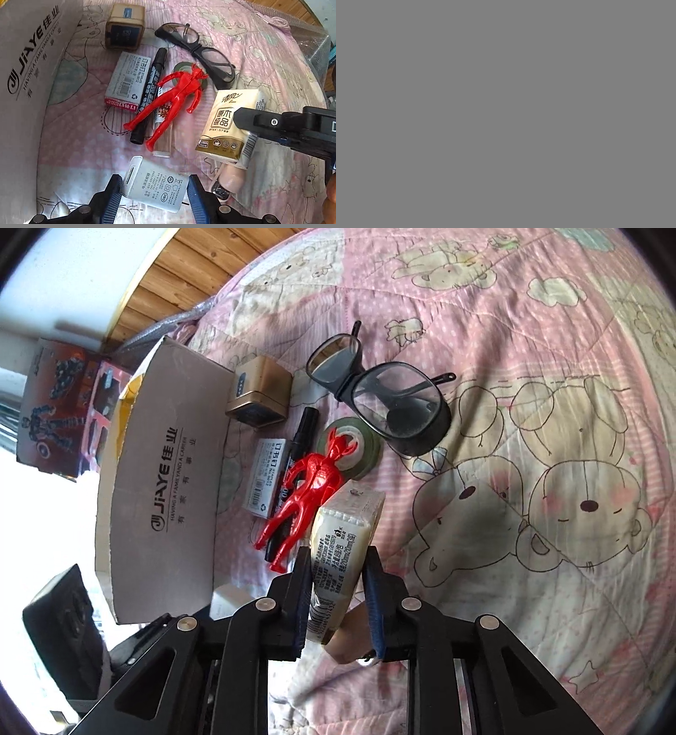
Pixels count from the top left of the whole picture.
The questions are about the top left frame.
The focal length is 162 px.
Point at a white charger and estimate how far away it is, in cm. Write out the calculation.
Location: (154, 185)
Endpoints: (147, 205), (162, 165)
Apparent size = sqrt((162 - 147)**2 + (205 - 165)**2) = 43 px
Actual size ~ 2.9 cm
Depth = focal length * actual size / apparent size = 162 * 2.9 / 43 = 10.9 cm
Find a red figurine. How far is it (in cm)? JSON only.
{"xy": [170, 99], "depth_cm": 16.9}
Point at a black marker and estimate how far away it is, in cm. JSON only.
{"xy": [150, 96], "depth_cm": 17.0}
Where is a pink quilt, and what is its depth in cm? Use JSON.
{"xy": [273, 44], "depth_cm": 34.7}
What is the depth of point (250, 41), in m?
0.296
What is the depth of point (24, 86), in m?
0.095
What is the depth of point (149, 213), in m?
0.148
